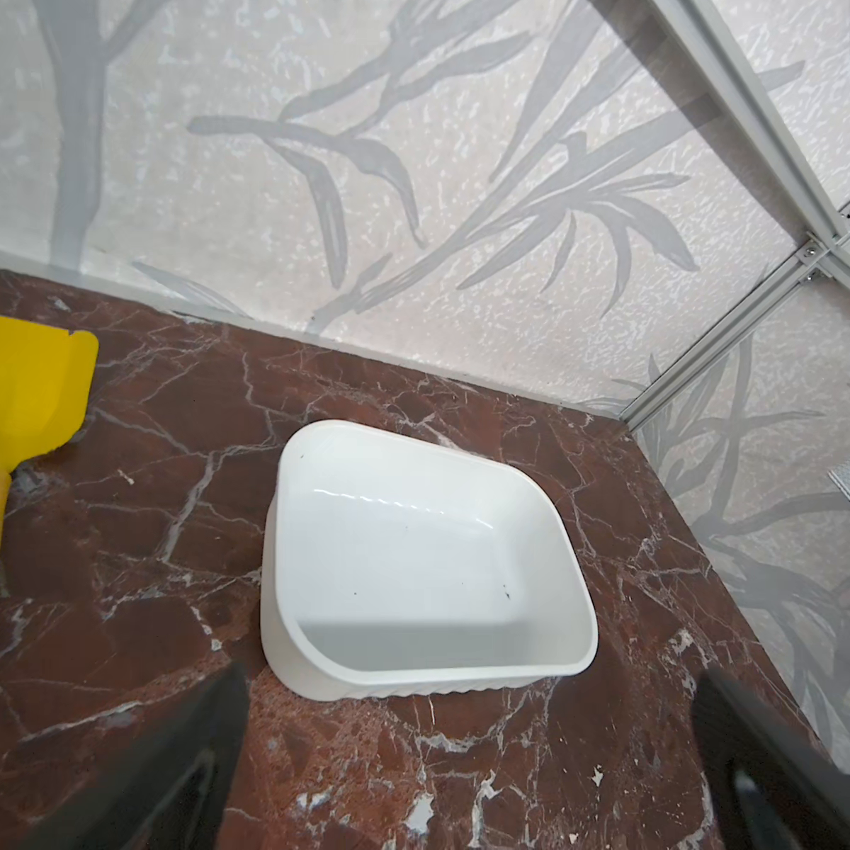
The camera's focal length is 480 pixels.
the yellow shovel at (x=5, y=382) L/R of the fingertips: left
the yellow shovel axial distance ahead of gripper (cm): 19
